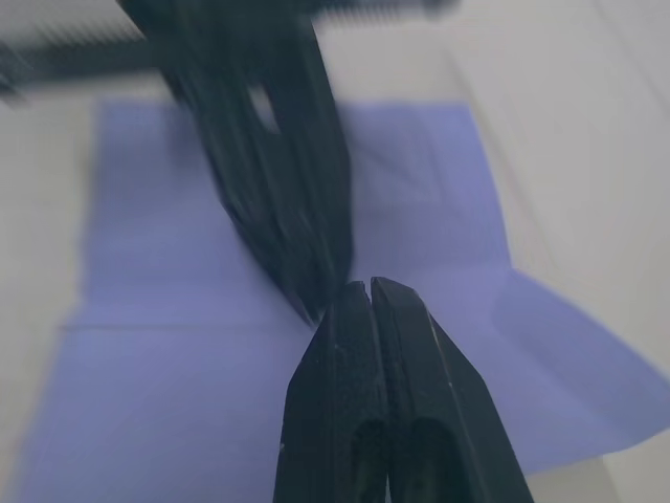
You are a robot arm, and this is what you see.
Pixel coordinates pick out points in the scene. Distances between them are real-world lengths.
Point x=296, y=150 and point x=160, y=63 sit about 4.4 centimeters from each other.
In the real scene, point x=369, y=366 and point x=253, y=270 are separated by 5.8 centimeters, point to point.
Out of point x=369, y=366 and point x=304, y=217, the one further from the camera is point x=304, y=217.
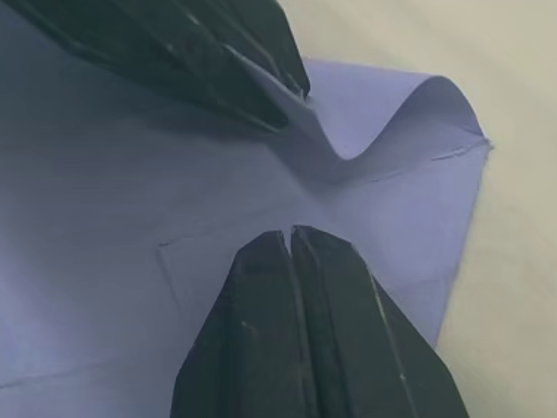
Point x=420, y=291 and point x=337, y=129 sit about 3.3 centimeters from each other.
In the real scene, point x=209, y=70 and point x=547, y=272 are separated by 7.3 centimeters, point to point.
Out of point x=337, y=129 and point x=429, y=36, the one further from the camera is point x=429, y=36.
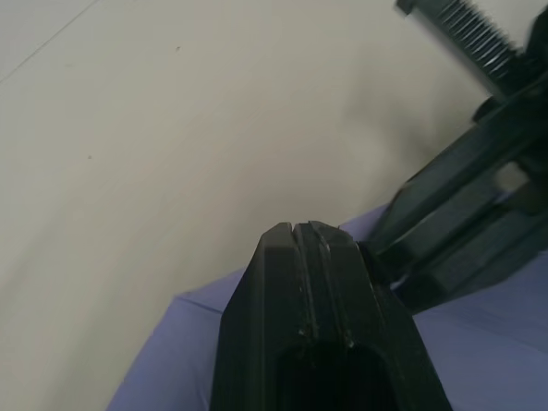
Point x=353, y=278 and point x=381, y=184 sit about 8.4 centimeters from each other.
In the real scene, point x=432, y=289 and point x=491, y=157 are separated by 3.1 centimeters, point to point.
